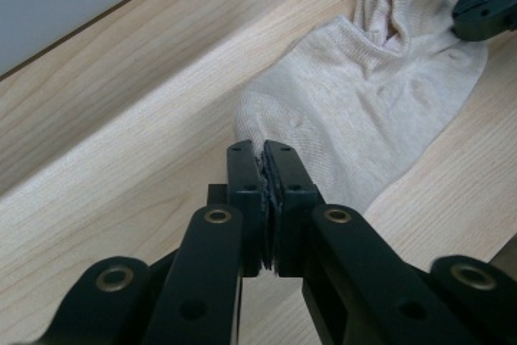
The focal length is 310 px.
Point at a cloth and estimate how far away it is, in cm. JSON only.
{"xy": [359, 97], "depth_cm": 16.3}
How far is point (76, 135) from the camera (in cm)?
14.4
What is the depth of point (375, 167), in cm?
16.1
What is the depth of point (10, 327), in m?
0.130
